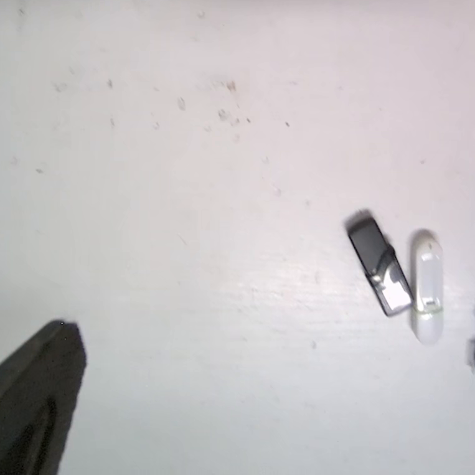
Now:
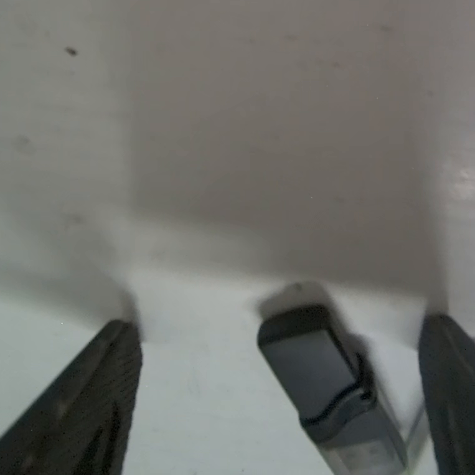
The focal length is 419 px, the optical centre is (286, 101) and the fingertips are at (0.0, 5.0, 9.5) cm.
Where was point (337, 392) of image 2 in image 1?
[379, 257]
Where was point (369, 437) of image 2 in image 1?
[395, 280]
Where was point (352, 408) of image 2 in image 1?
[389, 265]
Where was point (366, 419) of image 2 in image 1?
[393, 271]
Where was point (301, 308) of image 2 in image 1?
[364, 220]
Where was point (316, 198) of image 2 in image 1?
[366, 172]
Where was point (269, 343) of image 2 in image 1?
[351, 233]
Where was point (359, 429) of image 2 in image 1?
[393, 279]
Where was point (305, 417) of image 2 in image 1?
[368, 272]
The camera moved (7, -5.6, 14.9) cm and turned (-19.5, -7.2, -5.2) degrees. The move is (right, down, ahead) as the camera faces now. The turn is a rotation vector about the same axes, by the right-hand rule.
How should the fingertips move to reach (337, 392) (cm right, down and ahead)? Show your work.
Same point in image 1: (379, 257)
Lens distortion: small
Without the rotation = (379, 257) rotated by (19.5, 7.2, 5.2) degrees = (420, 120)
Shift in y = 120 - 392 = -272 px
Pixels from centre = 120 - 101 = 19 px
Depth = (focal length * move down - pixels from centre * move ahead) / shift = (419 * (-5.6) - 19 * 14.9) / (-272) = (-2346.4 - 283.1) / (-272) = -2629.5 / (-272) = 9.7 cm
Right of the camera: about 1.2 cm
Down from the camera: about 6.3 cm
Offset = (right, down, depth) - fingertips = (1.2, 6.3, 9.7) - (0.0, 5.0, 9.5) = (1.2, 1.3, 0.2) cm
Between the fingers? maybe
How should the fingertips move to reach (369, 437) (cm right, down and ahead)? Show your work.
Same point in image 1: (395, 280)
Lens distortion: small
Without the rotation = (395, 280) rotated by (19.5, 7.2, 5.2) degrees = (432, 142)
Shift in y = 142 - 437 = -295 px
Pixels from centre = 142 - 101 = 41 px
Depth = (focal length * move down - pixels from centre * move ahead) / shift = (419 * (-5.6) - 41 * 14.9) / (-295) = (-2346.4 - 610.9) / (-295) = -2957.3 / (-295) = 10.0 cm
Right of the camera: about 2.0 cm
Down from the camera: about 7.5 cm
Offset = (right, down, depth) - fingertips = (2.0, 7.5, 10.0) - (0.0, 5.0, 9.5) = (2.0, 2.5, 0.5) cm
Between the fingers? no
